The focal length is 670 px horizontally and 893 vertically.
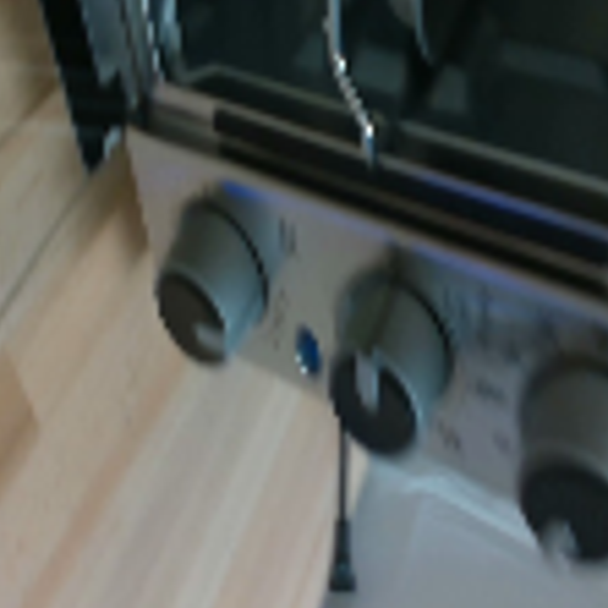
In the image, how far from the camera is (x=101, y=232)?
26.5cm

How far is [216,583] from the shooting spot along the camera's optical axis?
0.415m

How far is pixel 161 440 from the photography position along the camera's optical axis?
1.086 feet

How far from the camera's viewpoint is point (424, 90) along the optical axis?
0.677 feet

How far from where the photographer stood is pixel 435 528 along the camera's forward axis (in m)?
0.678

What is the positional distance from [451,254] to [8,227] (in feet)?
0.459

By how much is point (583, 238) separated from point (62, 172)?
0.556 feet

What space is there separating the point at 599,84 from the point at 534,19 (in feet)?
0.097

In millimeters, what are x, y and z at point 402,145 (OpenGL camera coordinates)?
(29, 35, -197)

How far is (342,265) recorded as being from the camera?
0.213 metres

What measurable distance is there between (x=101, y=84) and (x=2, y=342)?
0.073 meters

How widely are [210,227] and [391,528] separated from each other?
1.647ft

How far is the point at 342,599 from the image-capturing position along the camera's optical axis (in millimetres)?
635

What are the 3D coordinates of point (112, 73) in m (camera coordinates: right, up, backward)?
(-0.061, 0.055, -0.219)

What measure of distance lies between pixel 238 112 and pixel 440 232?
7.1 cm

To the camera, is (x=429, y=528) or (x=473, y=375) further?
(x=429, y=528)

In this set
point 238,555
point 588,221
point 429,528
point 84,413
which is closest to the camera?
point 588,221

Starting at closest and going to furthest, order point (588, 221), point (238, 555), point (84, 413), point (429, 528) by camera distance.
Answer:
point (588, 221)
point (84, 413)
point (238, 555)
point (429, 528)

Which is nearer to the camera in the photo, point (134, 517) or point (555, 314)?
point (555, 314)

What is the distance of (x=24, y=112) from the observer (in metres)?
0.219

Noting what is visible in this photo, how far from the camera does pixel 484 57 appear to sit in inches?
8.36

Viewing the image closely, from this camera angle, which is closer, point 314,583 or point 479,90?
point 479,90

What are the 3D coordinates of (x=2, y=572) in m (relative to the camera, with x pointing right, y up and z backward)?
(-0.109, -0.073, -0.249)
